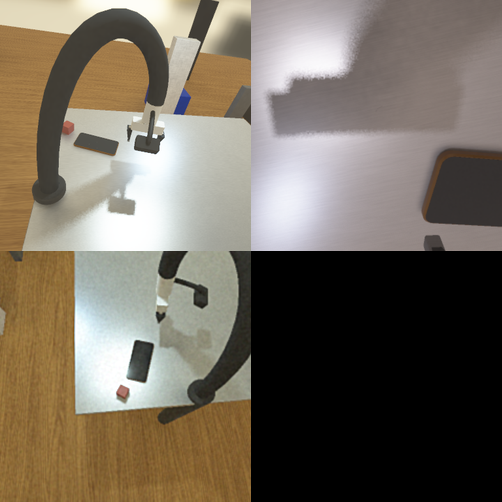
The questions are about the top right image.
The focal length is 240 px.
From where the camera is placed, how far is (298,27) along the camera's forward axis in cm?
15.1

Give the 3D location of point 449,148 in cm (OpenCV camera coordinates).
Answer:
(6.0, 1.9, 20.6)

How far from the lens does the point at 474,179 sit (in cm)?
21.2

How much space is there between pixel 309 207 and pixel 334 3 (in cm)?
17.1

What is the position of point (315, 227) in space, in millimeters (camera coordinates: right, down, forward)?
(-60, 99, 228)

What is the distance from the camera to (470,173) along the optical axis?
0.684ft

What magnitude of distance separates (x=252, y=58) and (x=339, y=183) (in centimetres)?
12.2

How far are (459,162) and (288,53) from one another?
156 millimetres

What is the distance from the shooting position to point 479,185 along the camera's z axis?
0.707 feet

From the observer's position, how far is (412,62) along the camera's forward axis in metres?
0.171

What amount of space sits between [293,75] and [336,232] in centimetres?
15.9

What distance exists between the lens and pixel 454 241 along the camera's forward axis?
10.09 inches

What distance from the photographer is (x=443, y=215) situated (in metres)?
0.227

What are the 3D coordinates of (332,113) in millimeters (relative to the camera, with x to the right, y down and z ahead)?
(-33, -9, 180)

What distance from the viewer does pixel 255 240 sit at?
0.227 m

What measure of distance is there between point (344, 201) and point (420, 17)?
16.2cm

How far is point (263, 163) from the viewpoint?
0.628 ft
